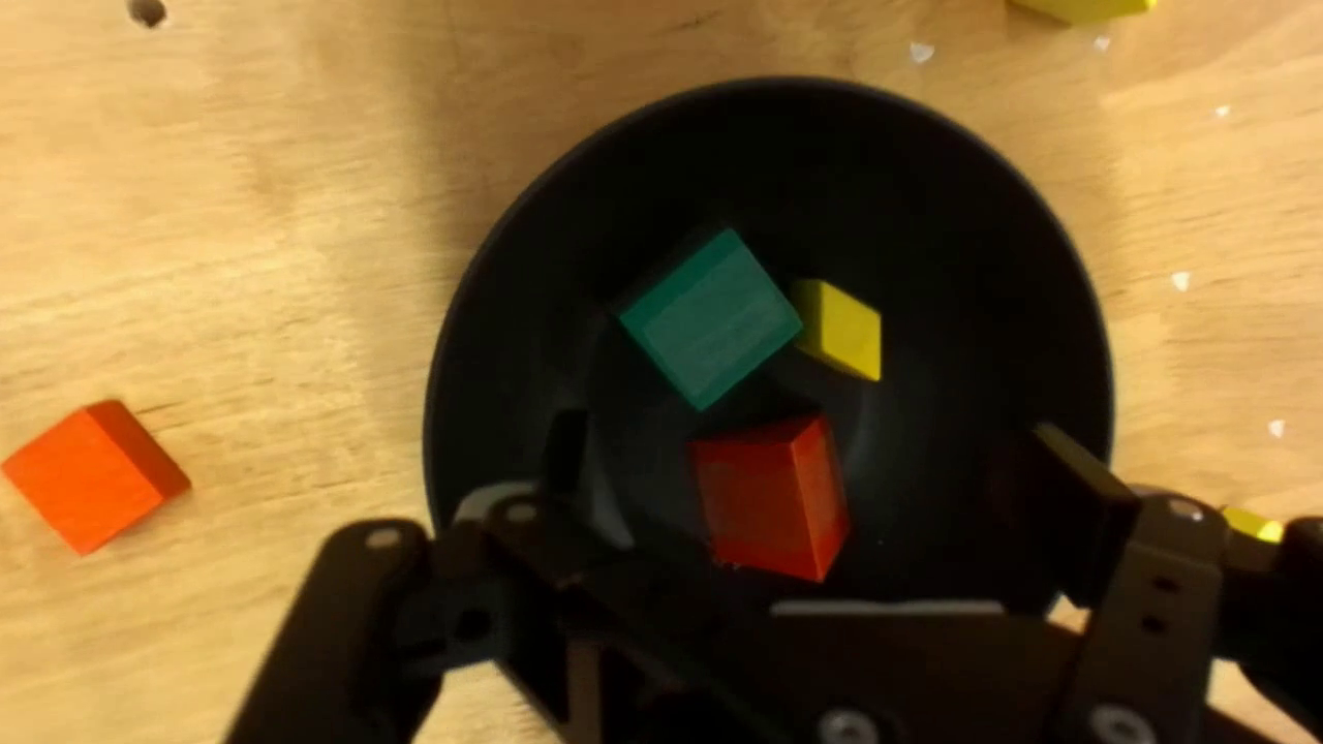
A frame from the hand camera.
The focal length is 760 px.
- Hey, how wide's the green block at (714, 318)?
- 3.9 cm
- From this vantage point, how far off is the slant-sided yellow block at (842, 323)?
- 22.0 cm
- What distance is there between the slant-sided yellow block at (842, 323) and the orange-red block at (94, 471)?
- 21.2 cm
